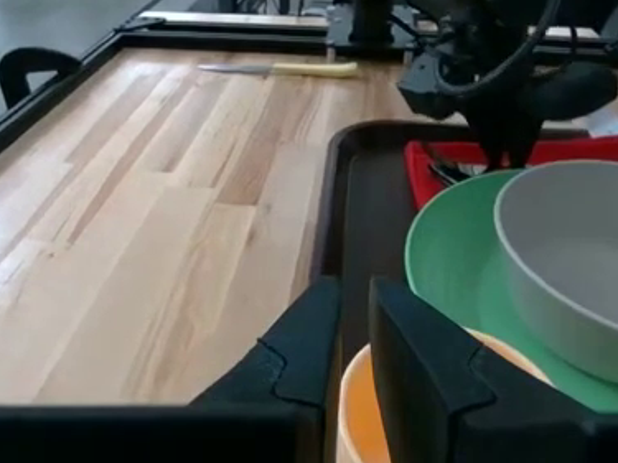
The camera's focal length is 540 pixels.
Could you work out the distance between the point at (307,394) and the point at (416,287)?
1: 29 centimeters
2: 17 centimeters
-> 1
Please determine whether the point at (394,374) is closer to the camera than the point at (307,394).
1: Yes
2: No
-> 2
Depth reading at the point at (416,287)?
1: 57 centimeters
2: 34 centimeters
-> 2
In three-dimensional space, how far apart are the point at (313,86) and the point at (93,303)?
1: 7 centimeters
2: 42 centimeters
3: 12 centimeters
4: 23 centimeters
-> 2
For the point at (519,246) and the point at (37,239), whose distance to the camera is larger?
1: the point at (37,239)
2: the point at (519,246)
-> 1
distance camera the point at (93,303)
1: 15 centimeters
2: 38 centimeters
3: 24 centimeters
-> 2
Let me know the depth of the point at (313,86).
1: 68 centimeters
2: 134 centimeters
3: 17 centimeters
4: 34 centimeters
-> 1
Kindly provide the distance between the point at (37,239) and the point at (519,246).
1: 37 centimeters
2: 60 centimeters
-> 1
